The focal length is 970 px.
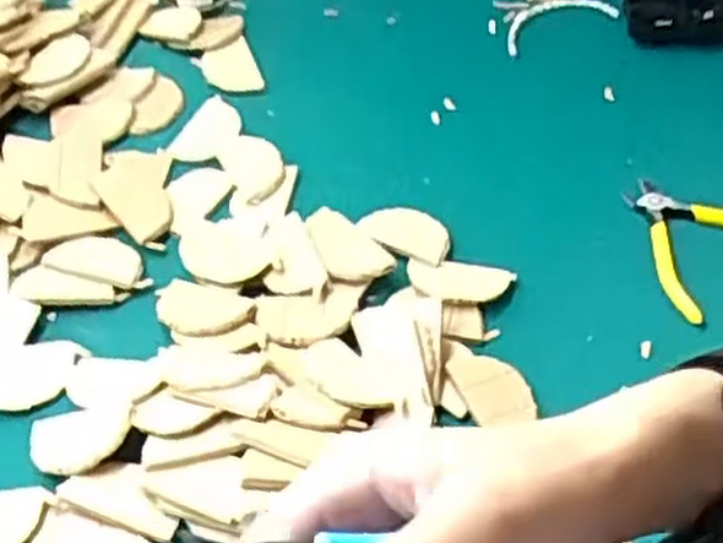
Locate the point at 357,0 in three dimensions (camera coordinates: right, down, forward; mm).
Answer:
(-4, -234, 860)

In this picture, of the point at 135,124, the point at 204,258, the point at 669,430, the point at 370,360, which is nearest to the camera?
the point at 669,430

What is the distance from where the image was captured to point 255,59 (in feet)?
2.684

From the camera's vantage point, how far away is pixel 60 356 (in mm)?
622

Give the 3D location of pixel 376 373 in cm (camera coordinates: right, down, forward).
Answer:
(0.9, 6.2, 59.1)

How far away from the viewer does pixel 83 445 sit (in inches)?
22.36

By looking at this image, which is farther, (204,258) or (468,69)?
(468,69)

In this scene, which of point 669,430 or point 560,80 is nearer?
point 669,430

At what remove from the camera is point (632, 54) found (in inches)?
31.00

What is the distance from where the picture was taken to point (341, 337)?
618 mm

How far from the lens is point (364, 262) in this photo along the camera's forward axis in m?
0.655

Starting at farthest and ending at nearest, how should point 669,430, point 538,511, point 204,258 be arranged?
point 204,258
point 669,430
point 538,511

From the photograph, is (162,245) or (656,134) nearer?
(162,245)

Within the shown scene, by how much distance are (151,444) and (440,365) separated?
0.182 meters

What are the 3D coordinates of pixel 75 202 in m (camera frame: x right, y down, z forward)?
(-0.206, -0.049, 0.701)

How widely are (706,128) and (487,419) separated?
0.399 m

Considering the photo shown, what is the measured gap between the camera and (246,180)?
28.15 inches

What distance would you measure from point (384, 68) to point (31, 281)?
1.118 feet

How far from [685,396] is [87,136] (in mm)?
567

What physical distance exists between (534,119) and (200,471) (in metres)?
0.443

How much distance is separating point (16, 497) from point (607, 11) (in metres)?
0.594

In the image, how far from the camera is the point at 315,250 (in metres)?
0.659

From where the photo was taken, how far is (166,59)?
0.810 m
